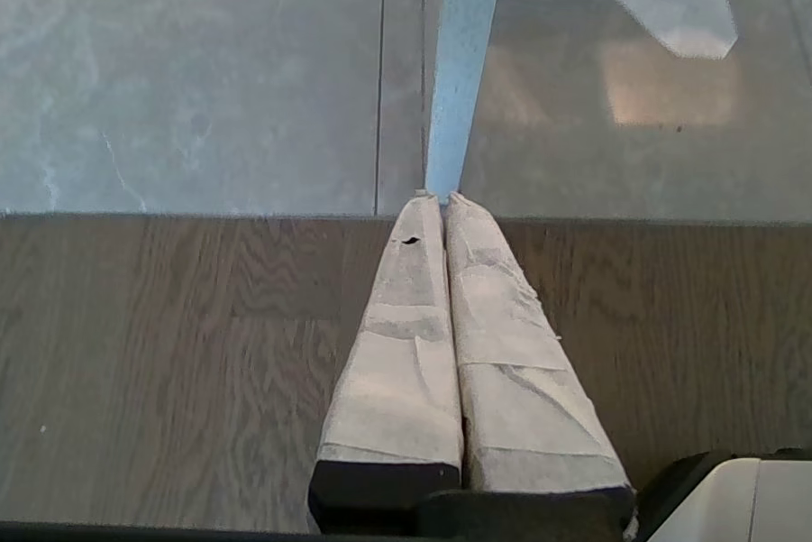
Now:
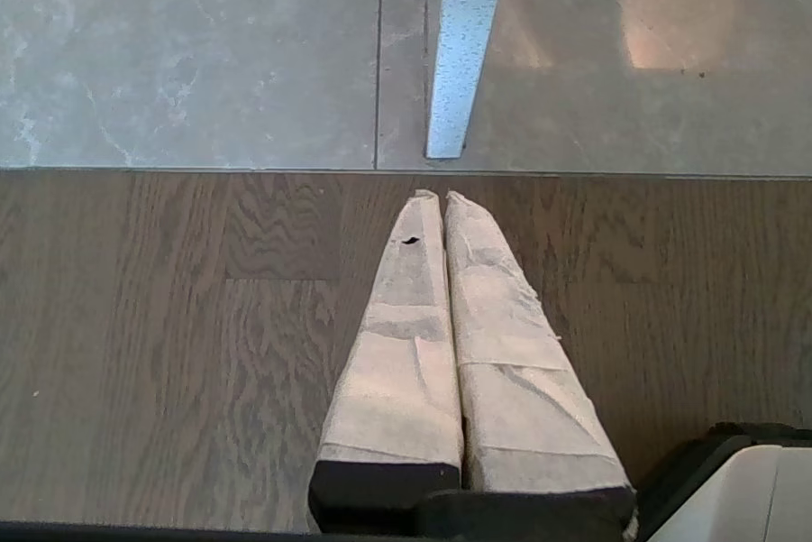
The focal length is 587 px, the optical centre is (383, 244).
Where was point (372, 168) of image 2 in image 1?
[372, 214]
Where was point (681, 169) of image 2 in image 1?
[664, 216]
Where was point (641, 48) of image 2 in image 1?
[622, 105]
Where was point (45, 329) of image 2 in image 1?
[56, 365]
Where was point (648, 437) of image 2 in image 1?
[643, 465]
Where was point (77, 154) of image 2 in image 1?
[95, 200]
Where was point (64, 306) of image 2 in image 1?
[75, 343]
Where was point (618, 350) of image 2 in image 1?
[610, 387]
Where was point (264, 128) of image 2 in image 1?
[271, 177]
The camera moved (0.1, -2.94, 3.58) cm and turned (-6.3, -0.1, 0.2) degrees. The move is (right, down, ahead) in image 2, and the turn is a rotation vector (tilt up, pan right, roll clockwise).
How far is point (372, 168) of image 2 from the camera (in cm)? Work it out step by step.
Same point in image 1: (372, 214)
Lens distortion: small
Without the rotation = (372, 214) rotated by (6.3, 0.1, -0.2) degrees = (373, 149)
Parallax in y = 149 − 168 = -19 px
Pixels from centre = 149 − 244 = -95 px
Depth = (focal length × move down − pixels from centre × move ahead) / parallax = (587 × (-2.94) − (-95) × 3.58) / (-19) = (-1725.78 − (-340.1)) / (-19) = -1385.68 / (-19) = 72.9 cm
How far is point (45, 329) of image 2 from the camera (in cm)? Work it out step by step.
Same point in image 1: (56, 365)
Lens distortion: small
Without the rotation = (56, 365) rotated by (6.3, 0.1, -0.2) degrees = (63, 300)
Parallax in y = 300 − 329 = -29 px
Pixels from centre = 300 − 244 = 56 px
Depth = (focal length × move down − pixels from centre × move ahead) / parallax = (587 × (-2.94) − 56 × 3.58) / (-29) = (-1725.78 − 200.48) / (-29) = -1926.26 / (-29) = 66.4 cm
